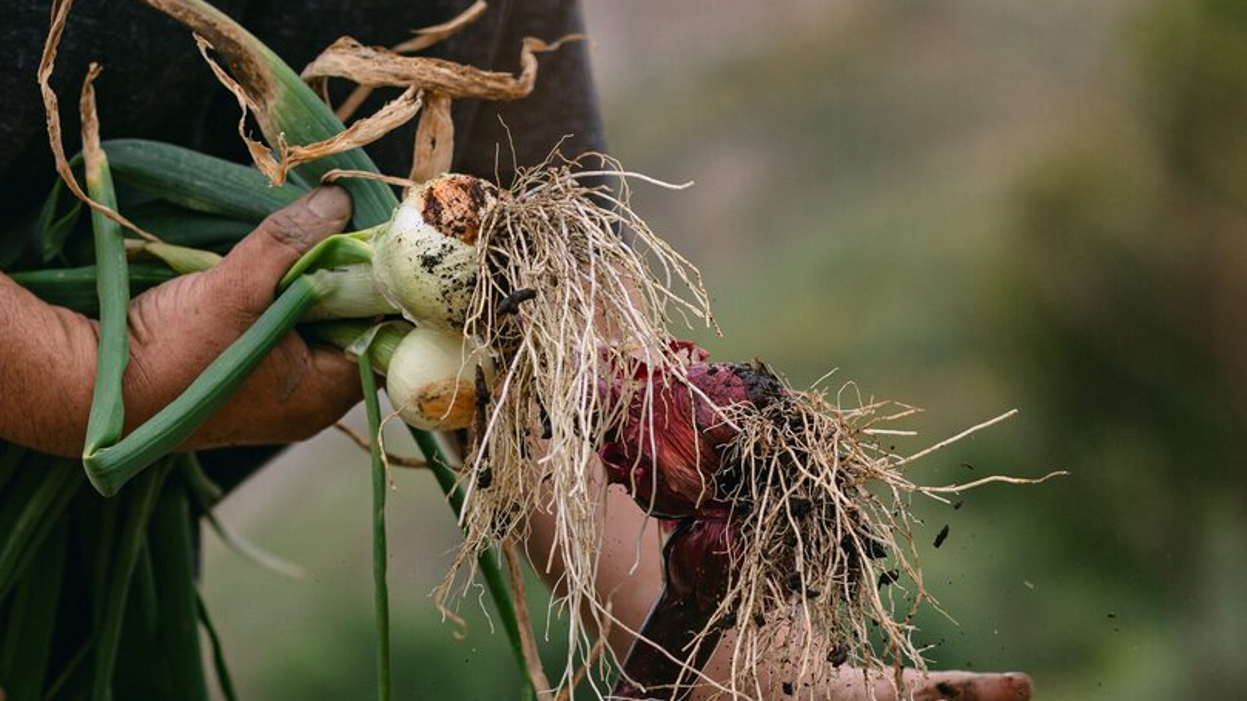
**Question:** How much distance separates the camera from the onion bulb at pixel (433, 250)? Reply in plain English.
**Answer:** I'd estimate 100.4 cm.

